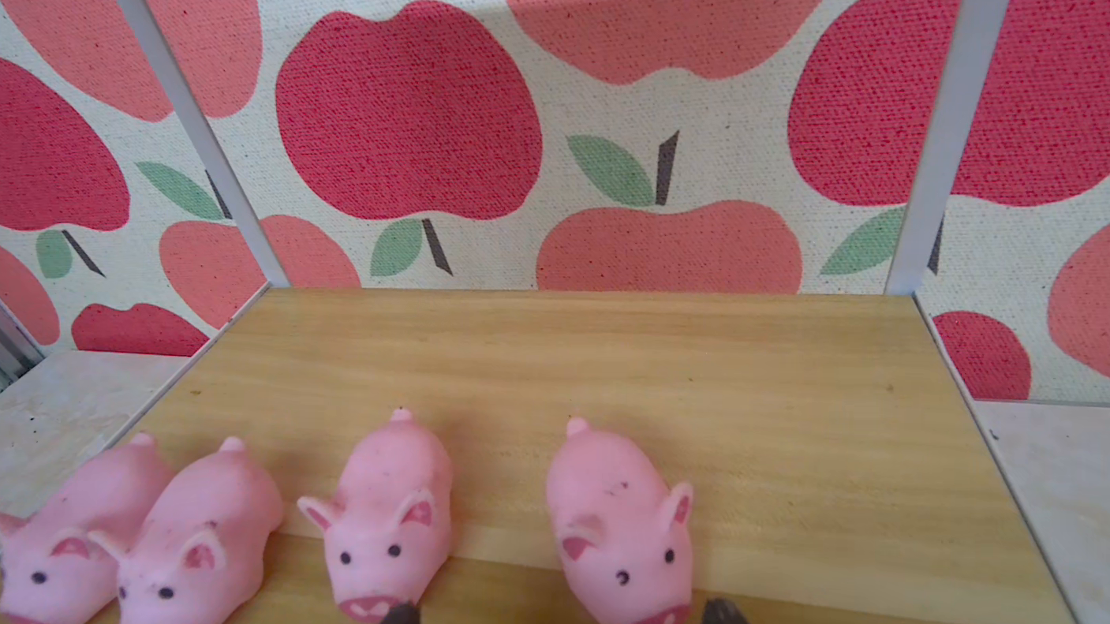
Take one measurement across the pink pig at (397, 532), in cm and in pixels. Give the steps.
True size ≈ 3.4 cm
Edges: (341, 474), (436, 572)
Apparent size = √((436 - 341)² + (572 - 474)²) = 136 px
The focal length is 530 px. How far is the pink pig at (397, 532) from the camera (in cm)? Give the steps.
Depth = focal length × true size / apparent size = 530 × 3.4 / 136 = 13.2 cm
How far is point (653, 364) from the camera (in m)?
0.192
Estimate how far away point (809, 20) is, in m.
0.285
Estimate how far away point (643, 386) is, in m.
0.183
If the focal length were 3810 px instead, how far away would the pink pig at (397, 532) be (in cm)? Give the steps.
Depth = focal length × true size / apparent size = 3810 × 3.4 / 136 = 95.2 cm
